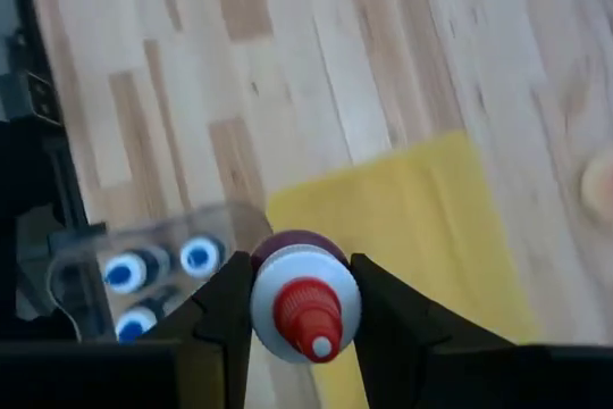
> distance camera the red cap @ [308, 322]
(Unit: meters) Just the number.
0.073
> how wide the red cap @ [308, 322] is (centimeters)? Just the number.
1.4
